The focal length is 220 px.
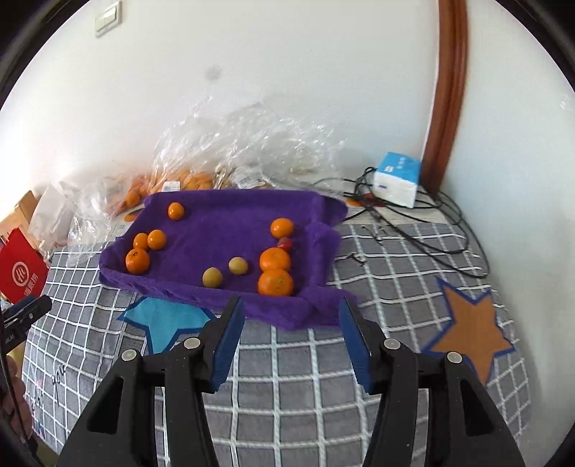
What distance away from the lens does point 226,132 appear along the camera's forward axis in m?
0.41

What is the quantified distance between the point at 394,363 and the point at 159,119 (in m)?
0.59

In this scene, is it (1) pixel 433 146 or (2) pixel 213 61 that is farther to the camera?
(1) pixel 433 146

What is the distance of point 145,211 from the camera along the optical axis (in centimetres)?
35.5

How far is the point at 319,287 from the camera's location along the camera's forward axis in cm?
23.6

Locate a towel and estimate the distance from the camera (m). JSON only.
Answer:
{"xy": [223, 230], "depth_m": 0.353}

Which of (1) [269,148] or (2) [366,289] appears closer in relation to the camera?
(2) [366,289]

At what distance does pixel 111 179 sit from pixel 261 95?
0.41m

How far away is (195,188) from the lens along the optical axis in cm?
41.6

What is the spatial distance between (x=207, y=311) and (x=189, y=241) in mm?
134

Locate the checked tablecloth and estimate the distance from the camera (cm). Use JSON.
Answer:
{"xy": [288, 377], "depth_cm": 20.3}

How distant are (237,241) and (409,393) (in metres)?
0.31

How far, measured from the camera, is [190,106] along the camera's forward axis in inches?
15.37

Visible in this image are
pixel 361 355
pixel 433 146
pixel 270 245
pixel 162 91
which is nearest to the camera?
pixel 361 355

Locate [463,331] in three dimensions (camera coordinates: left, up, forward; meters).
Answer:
(-0.227, -0.115, 0.212)

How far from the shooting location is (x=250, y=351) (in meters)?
0.22

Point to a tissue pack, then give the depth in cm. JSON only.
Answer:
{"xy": [397, 180], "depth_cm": 37.1}

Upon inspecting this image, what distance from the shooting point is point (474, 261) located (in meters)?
0.30

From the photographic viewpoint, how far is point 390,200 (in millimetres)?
406

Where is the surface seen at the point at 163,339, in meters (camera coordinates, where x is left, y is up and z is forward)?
(0.162, -0.119, 0.228)
